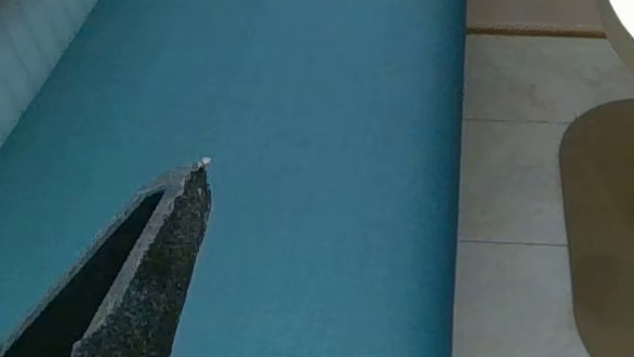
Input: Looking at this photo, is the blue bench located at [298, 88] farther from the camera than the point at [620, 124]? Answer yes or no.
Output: no
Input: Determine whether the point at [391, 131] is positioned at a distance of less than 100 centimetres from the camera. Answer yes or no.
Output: yes
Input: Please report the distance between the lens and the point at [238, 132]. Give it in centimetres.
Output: 78.7 centimetres
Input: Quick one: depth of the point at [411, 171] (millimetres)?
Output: 720 millimetres
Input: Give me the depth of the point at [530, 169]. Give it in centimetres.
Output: 128.3 centimetres
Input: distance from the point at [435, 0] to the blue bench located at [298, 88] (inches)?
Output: 9.7 inches
